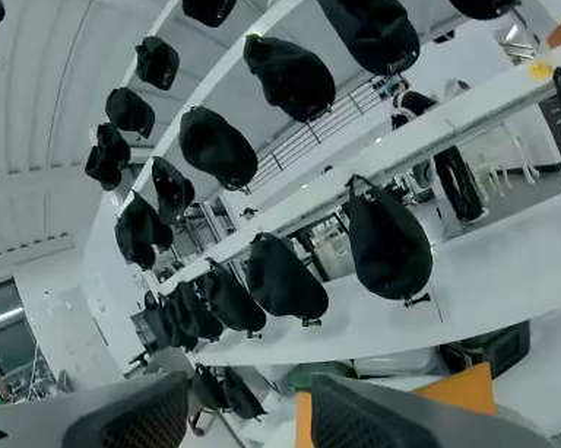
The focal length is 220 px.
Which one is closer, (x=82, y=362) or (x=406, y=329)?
(x=406, y=329)

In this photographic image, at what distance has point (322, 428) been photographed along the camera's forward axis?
0.069 m

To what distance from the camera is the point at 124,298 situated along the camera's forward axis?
3029 mm

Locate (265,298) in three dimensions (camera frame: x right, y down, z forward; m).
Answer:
(-0.034, 0.179, 0.511)

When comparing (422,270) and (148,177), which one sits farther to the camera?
(148,177)

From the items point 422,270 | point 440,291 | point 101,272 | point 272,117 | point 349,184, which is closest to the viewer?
point 422,270

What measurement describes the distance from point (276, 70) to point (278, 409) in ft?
4.560

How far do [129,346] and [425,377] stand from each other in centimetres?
382.8

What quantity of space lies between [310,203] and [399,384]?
0.552m

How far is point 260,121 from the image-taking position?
888 millimetres

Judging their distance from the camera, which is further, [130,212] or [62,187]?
[62,187]

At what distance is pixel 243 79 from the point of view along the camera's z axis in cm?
60.2

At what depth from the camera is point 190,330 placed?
0.695 meters

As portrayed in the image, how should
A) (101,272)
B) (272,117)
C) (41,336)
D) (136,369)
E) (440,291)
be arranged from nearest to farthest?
(440,291)
(272,117)
(41,336)
(136,369)
(101,272)

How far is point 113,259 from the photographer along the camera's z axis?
326.9 centimetres

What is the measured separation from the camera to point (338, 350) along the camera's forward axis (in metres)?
0.529

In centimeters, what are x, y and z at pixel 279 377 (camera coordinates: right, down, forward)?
(2.0, 77.4, 96.0)

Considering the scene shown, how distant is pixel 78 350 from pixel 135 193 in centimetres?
318.5

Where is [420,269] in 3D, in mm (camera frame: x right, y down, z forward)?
(246, 69, 359)

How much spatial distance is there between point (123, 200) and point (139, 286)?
10.687ft

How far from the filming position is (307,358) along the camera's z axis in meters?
0.573

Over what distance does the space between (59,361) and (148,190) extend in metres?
3.256

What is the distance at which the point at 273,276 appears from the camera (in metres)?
0.484
